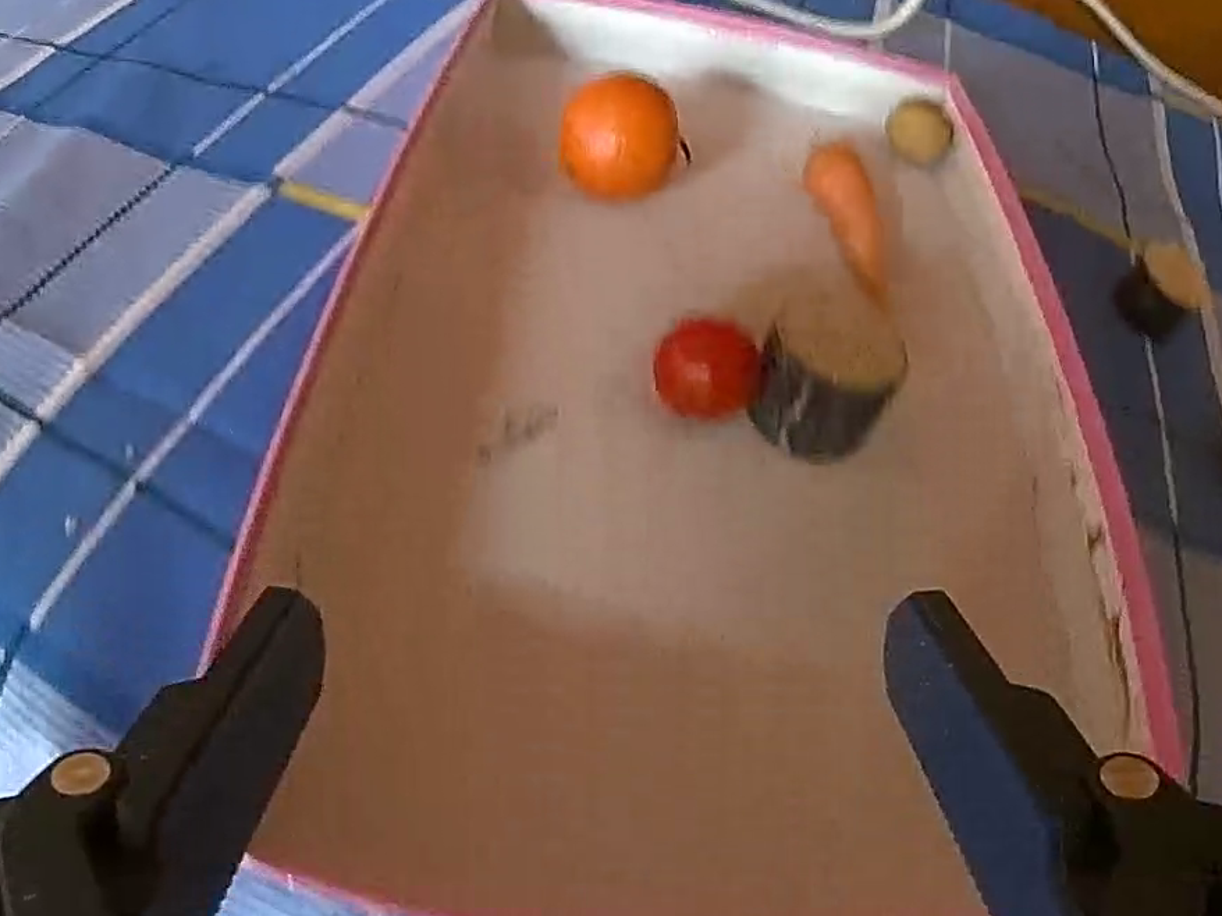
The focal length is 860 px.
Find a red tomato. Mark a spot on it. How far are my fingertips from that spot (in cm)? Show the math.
Where the fingertips would meet: pixel (598, 583), depth ≈ 13.1 cm
Red tomato: pixel (706, 368), depth ≈ 19.4 cm
Ahead = object depth − fingertip depth = 19.4 − 13.1 = 6.3 cm
Right of the fingertips ≈ 2.4 cm
Down from the fingertips ≈ -3.3 cm
Total distance = √(ahead² + right² + down²) = √(6.3² + 2.4² + (-3.3)²) = 7.5 cm
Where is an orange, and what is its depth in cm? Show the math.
Position in the image: (620, 134)
Opposite edges: (622, 73), (622, 202)
Size in pixels = 202 − 73 = 129 px
Real size ≈ 3.8 cm
Distance = focal length × real size / size in pixels = 860 × 3.8 / 129 = 25.3 cm
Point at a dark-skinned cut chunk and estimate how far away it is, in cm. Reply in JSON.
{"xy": [823, 382], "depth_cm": 18.9}
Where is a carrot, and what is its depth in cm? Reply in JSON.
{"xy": [852, 216], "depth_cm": 26.2}
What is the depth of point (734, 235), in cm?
25.9
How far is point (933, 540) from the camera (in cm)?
19.5
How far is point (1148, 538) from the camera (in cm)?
20.9
